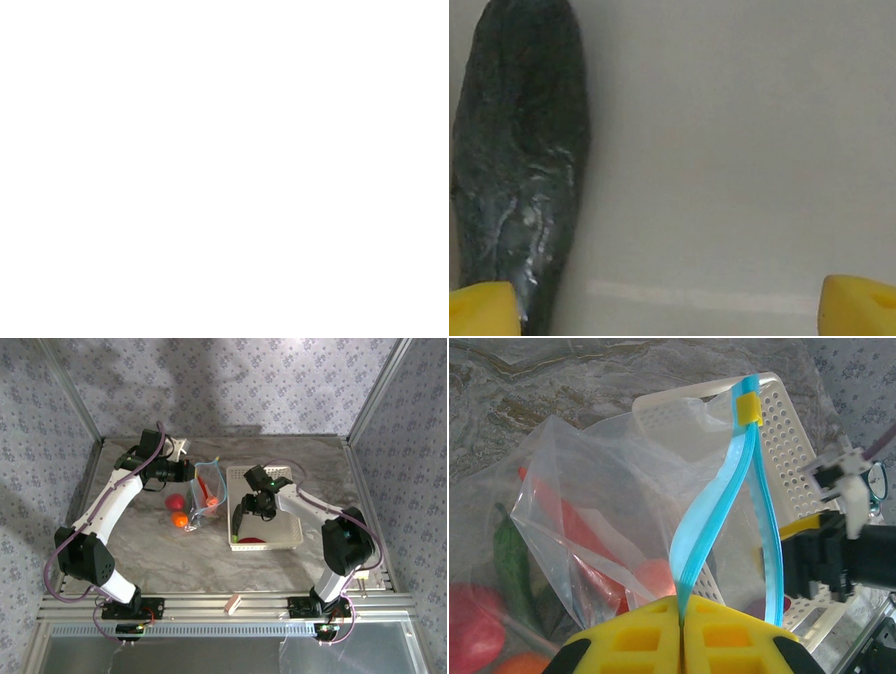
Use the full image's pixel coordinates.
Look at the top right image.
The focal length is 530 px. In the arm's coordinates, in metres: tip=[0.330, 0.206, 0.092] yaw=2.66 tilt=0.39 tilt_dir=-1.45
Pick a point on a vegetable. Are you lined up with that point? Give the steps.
Vegetable: at (520, 172)
Going straight down, the gripper lands at: (719, 191)
Offset right in the picture ≈ -0.050 m
Offset up in the picture ≈ 0.011 m
Picture right, in the arm's axes = (cos(yaw), sin(yaw)) = (cos(2.66), sin(2.66)) = (-0.886, 0.463)
Picture up, in the arm's axes = (-sin(yaw), cos(yaw)) = (-0.463, -0.886)
Move = offset right × picture right + offset up × picture up = -0.050 × (-0.886, 0.463) + 0.011 × (-0.463, -0.886) = (0.039, -0.033) m
Target = tip + move = (0.330, 0.206) + (0.039, -0.033) = (0.369, 0.173) m
Distance to move = √(0.039² + (-0.033)²) = 0.051 m
Lined up (within 0.02 m)? 0.051 ≥ 0.02, so no
